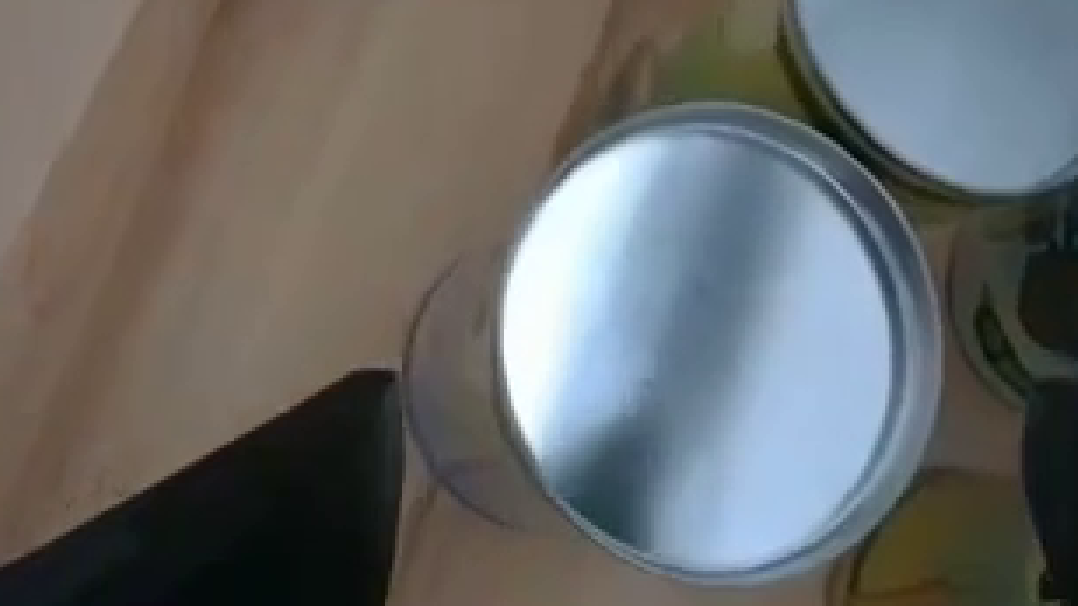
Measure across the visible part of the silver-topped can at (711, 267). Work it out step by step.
Actual size ~ 6.6 cm
Opposite edges: (618, 554), (762, 111)
Apparent size = sqrt((762 - 618)**2 + (554 - 111)**2) = 466 px
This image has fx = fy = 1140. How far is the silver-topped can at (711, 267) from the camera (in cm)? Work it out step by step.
Depth = focal length * actual size / apparent size = 1140 * 6.6 / 466 = 16.1 cm
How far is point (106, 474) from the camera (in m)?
0.219
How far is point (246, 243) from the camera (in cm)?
23.5
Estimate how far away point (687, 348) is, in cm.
15.9
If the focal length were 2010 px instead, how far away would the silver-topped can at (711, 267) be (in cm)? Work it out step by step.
Depth = focal length * actual size / apparent size = 2010 * 6.6 / 466 = 28.5 cm
